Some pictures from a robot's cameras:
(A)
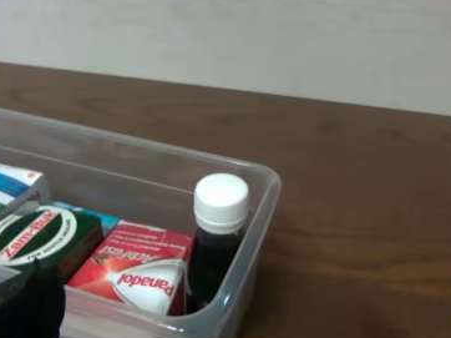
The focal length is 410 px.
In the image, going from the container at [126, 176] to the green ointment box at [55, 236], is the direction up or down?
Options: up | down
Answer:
down
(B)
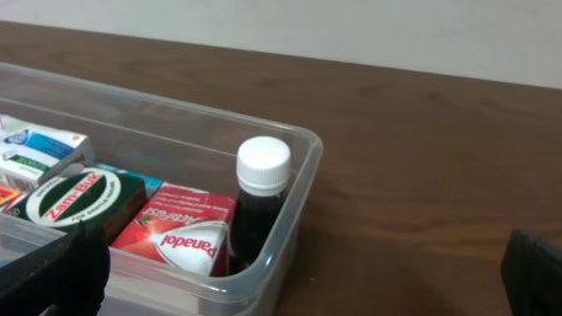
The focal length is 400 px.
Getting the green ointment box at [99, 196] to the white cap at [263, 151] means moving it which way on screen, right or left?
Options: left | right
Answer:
right
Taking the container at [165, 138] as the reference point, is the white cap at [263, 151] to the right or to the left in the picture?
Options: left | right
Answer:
right
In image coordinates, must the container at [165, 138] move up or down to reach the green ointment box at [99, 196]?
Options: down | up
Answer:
down
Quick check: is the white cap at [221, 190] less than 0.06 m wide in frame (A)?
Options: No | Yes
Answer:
Yes
